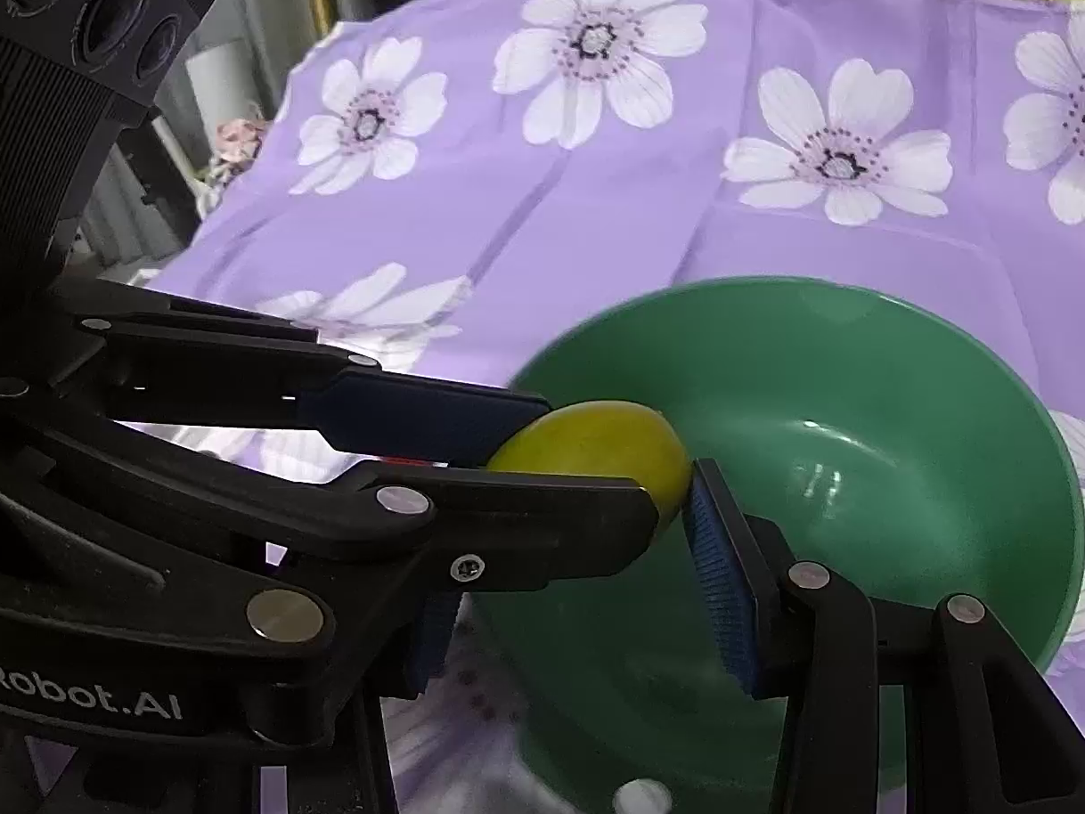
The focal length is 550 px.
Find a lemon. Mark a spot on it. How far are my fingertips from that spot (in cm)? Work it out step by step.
Where the fingertips would meet: pixel (588, 482), depth: about 12.9 cm
Lemon: pixel (595, 446), depth: about 10.2 cm
Forward = object depth - fingertip depth = 10.2 - 12.9 = -2.7 cm
Right of the fingertips: about 0.1 cm
Down from the fingertips: about -1.5 cm
Distance = sqrt(forward^2 + right^2 + down^2) = sqrt((-2.7)^2 + 0.1^2 + (-1.5)^2) = 3.1 cm
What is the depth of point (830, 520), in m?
0.211
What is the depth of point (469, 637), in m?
0.162
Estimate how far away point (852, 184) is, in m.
0.477
